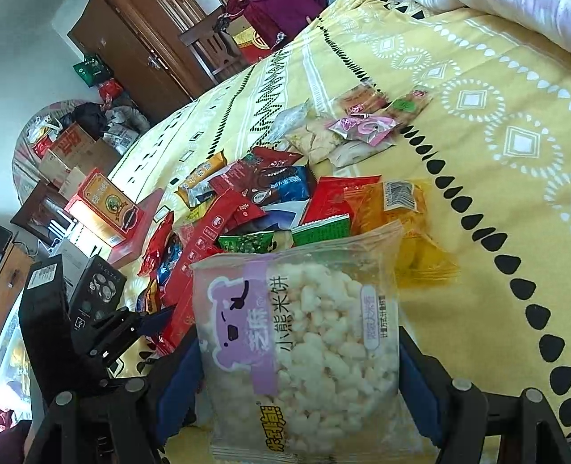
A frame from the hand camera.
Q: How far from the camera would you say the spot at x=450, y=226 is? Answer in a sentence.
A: The camera sees the spot at x=450, y=226 at a depth of 17.2 centimetres.
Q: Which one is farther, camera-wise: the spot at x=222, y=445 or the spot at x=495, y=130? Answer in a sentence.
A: Between the spot at x=495, y=130 and the spot at x=222, y=445, the one that lies farther from the camera is the spot at x=495, y=130.
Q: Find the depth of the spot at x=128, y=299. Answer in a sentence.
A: The spot at x=128, y=299 is at a depth of 35.2 centimetres.
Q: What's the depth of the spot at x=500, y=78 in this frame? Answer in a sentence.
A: From where the picture was taken, the spot at x=500, y=78 is about 20.9 centimetres away.
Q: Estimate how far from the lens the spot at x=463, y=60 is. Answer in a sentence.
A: The z-distance from the camera to the spot at x=463, y=60 is 26.6 centimetres.
